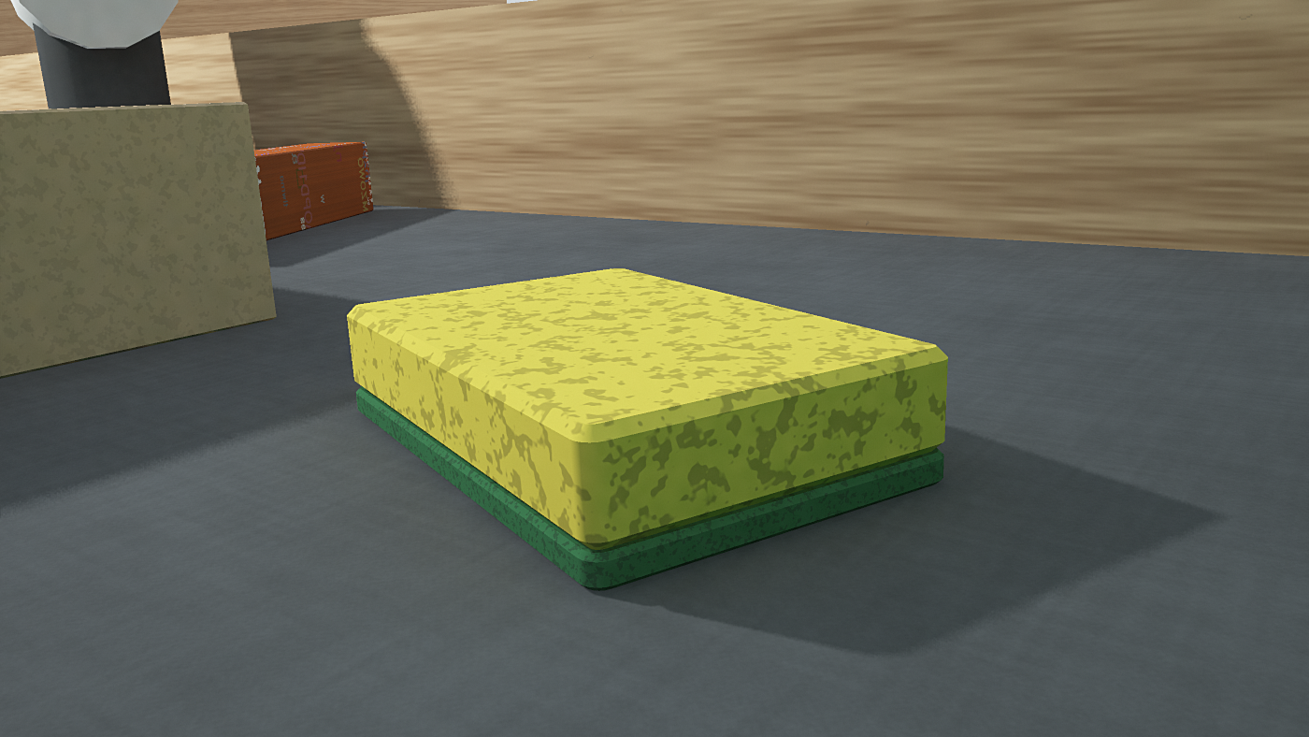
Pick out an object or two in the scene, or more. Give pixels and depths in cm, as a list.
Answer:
- sponge (648, 413): 14.9 cm

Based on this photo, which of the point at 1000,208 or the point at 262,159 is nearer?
the point at 1000,208

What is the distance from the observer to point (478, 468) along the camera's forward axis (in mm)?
178

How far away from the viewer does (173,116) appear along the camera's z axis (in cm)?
30.9

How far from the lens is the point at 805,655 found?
0.132 m

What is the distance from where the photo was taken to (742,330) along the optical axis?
196 millimetres

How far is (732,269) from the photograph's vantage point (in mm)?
405

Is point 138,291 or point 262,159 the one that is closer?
point 138,291

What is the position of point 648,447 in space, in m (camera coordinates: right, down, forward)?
(-0.001, 0.011, 0.148)

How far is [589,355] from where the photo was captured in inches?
7.17

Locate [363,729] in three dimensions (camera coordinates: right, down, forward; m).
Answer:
(-0.034, 0.042, 0.120)

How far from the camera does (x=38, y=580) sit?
0.161 meters

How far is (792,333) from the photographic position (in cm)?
19.3

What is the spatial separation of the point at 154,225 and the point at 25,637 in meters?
0.194

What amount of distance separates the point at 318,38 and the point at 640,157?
291mm

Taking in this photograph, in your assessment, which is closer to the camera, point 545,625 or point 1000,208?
point 545,625

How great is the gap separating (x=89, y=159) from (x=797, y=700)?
26.3 cm

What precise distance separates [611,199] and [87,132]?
349 millimetres
